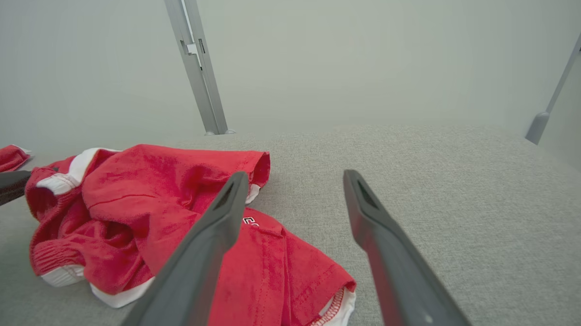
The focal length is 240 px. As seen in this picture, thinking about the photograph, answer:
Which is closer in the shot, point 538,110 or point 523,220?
point 523,220

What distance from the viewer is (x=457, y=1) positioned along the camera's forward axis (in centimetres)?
54.8

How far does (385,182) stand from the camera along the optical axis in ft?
0.91

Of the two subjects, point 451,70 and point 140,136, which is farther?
point 140,136

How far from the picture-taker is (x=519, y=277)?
17.9 cm

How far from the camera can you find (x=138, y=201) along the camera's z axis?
20.3 centimetres

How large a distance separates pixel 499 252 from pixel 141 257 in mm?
297

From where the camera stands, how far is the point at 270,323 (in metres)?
0.15

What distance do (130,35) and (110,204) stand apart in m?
0.60

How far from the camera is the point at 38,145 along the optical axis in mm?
788

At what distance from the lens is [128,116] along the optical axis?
72.8 centimetres

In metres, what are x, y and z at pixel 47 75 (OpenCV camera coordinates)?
(-0.713, -0.257, 0.660)

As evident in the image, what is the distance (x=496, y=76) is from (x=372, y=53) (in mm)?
350

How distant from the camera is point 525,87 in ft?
2.14

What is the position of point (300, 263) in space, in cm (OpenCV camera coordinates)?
(0.7, 7.3, 17.6)

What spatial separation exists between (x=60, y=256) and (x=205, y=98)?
1.877 ft

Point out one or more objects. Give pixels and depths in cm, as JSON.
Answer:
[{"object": "garment", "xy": [170, 218], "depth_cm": 19.7}]

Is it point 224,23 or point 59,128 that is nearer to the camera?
point 224,23
